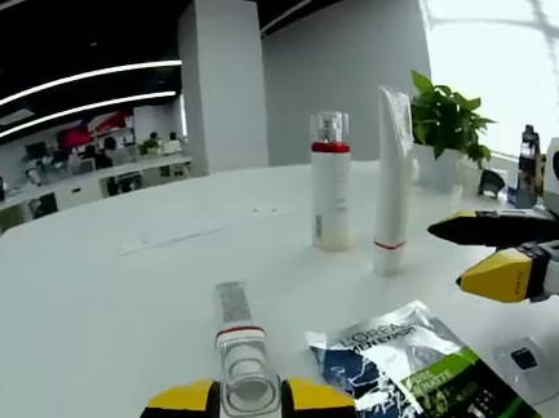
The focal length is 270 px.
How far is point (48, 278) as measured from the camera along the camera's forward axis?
0.857ft

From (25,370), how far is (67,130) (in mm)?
5372

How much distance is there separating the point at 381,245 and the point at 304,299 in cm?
9.9

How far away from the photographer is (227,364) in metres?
0.107

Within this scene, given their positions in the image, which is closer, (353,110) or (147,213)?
(147,213)

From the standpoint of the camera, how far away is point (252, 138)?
9.219 feet

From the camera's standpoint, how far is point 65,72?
2907 mm

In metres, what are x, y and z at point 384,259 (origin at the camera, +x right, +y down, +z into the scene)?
(0.109, 0.049, 0.265)

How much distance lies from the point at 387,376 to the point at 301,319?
0.284ft

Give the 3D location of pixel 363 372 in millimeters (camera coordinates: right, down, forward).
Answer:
(57, 99, 144)

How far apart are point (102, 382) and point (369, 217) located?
17.74 inches

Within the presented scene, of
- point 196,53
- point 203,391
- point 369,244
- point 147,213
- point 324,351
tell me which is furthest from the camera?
point 196,53

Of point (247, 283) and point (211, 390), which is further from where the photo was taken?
point (247, 283)

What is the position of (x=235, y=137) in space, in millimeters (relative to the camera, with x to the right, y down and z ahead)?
(-429, -742, 2714)

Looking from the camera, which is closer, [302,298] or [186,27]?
[302,298]

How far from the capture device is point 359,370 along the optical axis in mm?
146

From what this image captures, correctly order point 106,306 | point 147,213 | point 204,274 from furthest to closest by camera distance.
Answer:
point 147,213
point 204,274
point 106,306

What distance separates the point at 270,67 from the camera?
11.536 ft

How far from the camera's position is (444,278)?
259 millimetres

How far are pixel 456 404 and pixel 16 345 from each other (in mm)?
352

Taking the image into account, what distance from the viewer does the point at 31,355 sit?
0.130 metres

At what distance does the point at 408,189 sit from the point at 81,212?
76.3 centimetres

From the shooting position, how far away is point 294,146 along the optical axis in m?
3.466
